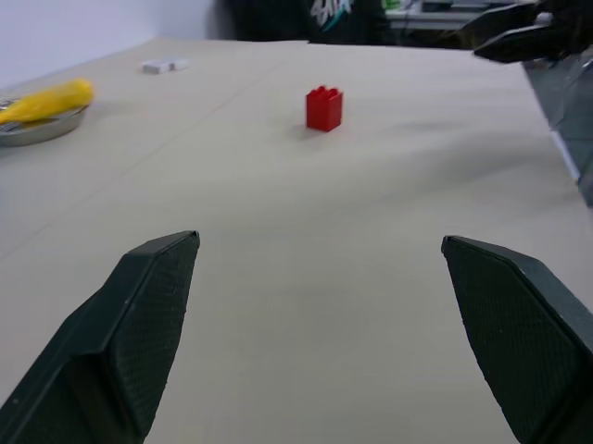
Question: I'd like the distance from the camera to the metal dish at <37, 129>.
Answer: 43 centimetres

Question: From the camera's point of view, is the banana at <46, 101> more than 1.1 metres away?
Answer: No

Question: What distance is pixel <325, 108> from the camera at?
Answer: 41 centimetres

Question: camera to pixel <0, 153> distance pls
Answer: 42 centimetres

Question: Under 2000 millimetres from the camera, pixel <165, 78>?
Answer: Yes

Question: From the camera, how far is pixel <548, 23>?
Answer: 32 centimetres

